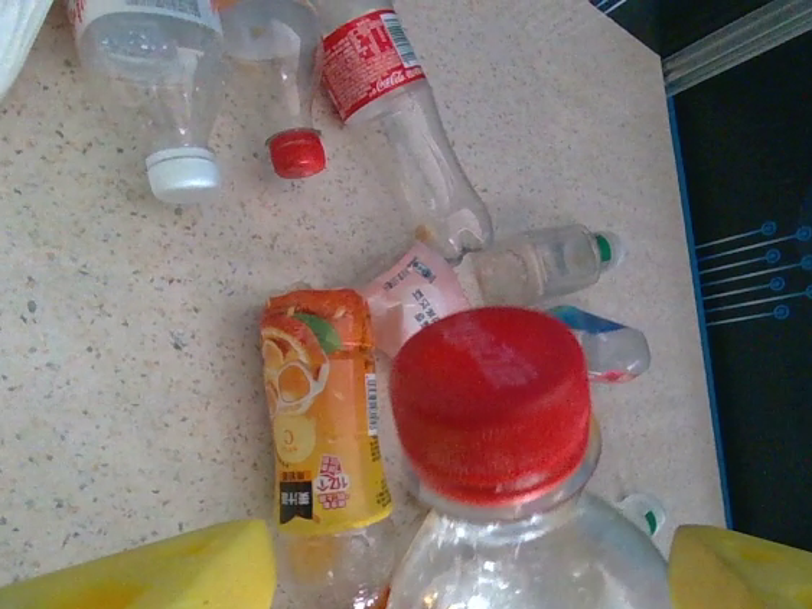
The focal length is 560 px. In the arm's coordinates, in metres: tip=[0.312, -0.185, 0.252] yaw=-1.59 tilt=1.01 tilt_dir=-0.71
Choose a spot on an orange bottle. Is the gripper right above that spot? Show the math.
Orange bottle: at (320, 435)
Going straight down, the gripper lands at: (105, 503)
Offset right in the picture ~ 0.078 m
Offset up in the picture ~ 0.034 m
Picture right, in the arm's axes = (cos(yaw), sin(yaw)) = (cos(-1.59), sin(-1.59)) = (-0.019, -1.000)
Picture up, in the arm's axes = (-sin(yaw), cos(yaw)) = (1.000, -0.019)
Move = offset right * picture right + offset up * picture up = 0.078 * (-0.019, -1.000) + 0.034 * (1.000, -0.019) = (0.033, -0.079) m
Goal = tip + move = (0.312, -0.185) + (0.033, -0.079) = (0.345, -0.264) m
Length of the move = sqrt(0.033**2 + (-0.079)**2) = 0.086 m
Lined up (within 0.02 m)? 0.086 >= 0.02, so no
